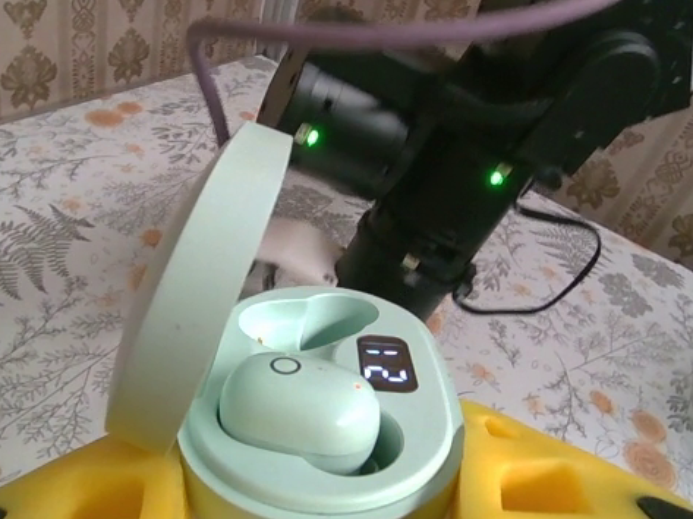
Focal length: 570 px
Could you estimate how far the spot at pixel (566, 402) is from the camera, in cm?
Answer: Around 47.8 cm.
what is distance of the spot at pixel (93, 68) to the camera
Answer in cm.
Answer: Around 66.2 cm.
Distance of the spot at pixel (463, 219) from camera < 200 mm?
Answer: Nope.
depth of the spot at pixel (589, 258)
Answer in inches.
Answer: Around 26.1 in.
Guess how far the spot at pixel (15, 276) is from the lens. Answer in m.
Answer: Around 0.411 m.
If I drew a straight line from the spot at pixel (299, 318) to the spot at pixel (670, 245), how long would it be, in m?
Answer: Around 0.787 m.
